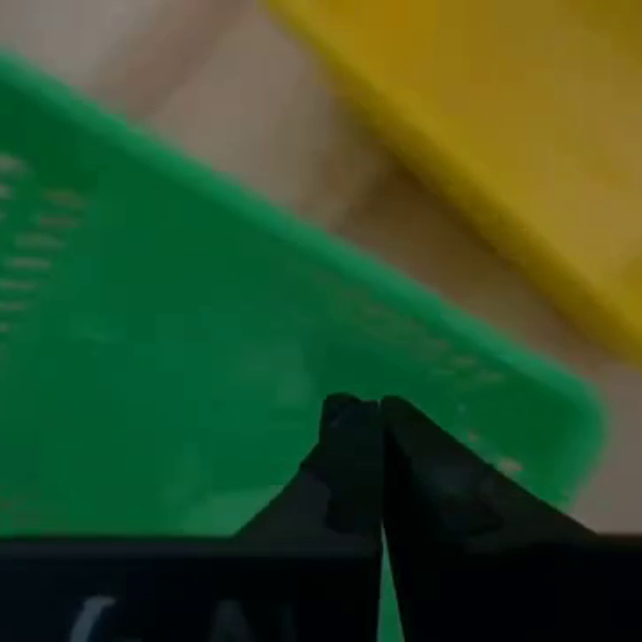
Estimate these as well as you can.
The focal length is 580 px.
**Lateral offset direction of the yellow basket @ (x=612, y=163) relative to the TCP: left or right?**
Right

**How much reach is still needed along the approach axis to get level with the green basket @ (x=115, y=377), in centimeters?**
6.7 centimeters

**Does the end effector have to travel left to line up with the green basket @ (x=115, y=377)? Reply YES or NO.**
YES

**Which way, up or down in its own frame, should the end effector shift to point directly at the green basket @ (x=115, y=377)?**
Down

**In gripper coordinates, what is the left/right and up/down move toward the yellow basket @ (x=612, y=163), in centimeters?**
Right: 7.2 centimeters, up: 4.3 centimeters

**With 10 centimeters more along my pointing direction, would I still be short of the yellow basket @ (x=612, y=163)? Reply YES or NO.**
NO

